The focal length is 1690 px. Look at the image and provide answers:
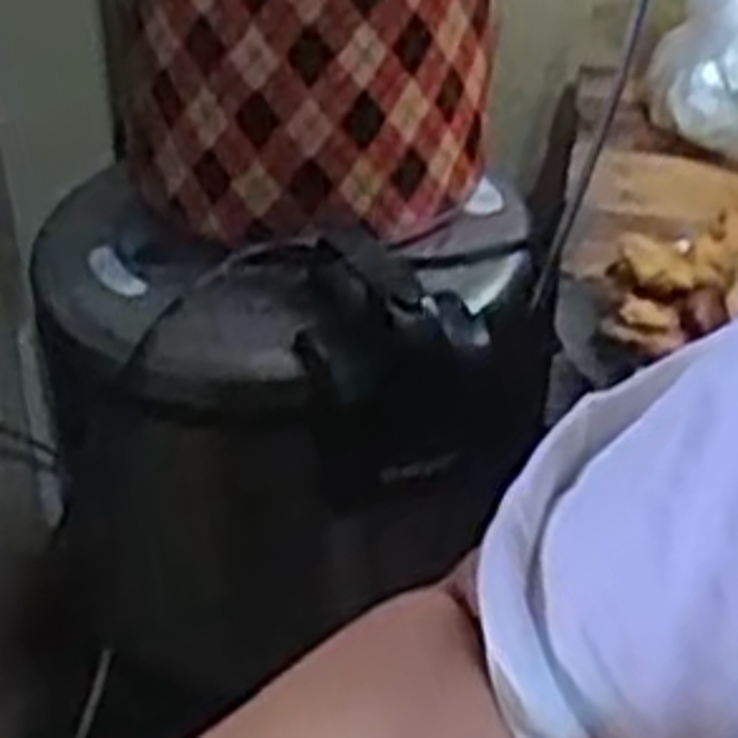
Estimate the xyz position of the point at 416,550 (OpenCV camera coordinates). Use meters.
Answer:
(0.032, 0.122, 1.136)

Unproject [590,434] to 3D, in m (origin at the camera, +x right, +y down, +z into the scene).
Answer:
(0.050, 0.015, 0.381)

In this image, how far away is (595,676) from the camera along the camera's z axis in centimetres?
34.8

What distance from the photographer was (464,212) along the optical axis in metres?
1.28

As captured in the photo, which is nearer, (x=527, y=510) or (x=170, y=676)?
(x=527, y=510)

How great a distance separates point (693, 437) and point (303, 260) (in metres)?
0.84

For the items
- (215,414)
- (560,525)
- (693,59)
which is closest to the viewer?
(560,525)

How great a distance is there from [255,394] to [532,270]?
0.757 ft

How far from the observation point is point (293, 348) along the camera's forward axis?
112.0 cm

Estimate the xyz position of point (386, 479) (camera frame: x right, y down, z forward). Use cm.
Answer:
(1.2, 7.4, 112.0)

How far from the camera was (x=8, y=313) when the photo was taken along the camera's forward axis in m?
1.77

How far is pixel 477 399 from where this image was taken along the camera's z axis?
3.703 feet

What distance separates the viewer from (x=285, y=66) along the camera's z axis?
113.7 centimetres

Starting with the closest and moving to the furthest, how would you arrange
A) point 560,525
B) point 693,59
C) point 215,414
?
1. point 560,525
2. point 215,414
3. point 693,59

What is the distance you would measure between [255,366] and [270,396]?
0.077ft

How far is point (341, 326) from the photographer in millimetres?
1127

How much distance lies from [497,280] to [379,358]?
12.8 centimetres

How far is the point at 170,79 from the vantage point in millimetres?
1184

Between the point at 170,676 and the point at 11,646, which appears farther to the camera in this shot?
the point at 11,646

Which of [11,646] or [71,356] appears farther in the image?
[11,646]

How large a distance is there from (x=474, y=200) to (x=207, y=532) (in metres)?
0.34

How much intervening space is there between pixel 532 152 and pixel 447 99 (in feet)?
0.98

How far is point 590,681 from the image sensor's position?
34.9 cm
